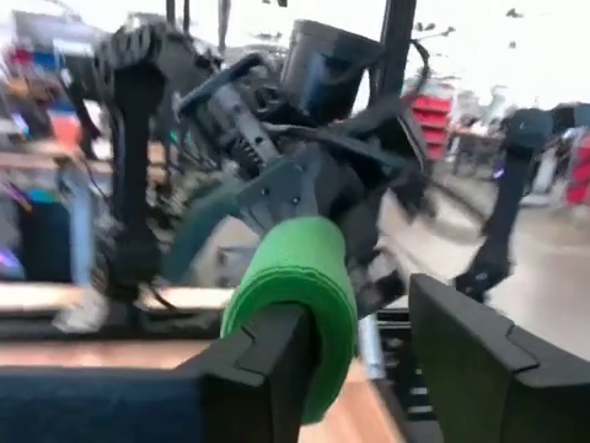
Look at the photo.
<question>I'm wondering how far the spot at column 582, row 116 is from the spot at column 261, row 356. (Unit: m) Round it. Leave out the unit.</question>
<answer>0.7</answer>
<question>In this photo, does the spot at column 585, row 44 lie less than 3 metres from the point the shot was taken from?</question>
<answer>nope</answer>
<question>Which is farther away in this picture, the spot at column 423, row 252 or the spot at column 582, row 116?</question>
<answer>spot at column 423, row 252</answer>
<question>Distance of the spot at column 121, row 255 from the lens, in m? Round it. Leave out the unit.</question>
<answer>0.6</answer>
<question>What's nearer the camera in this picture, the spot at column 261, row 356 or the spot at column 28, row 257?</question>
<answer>spot at column 261, row 356</answer>
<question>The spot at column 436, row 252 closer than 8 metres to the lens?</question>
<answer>yep</answer>
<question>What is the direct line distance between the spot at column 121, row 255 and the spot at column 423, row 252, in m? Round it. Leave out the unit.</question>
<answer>3.1</answer>
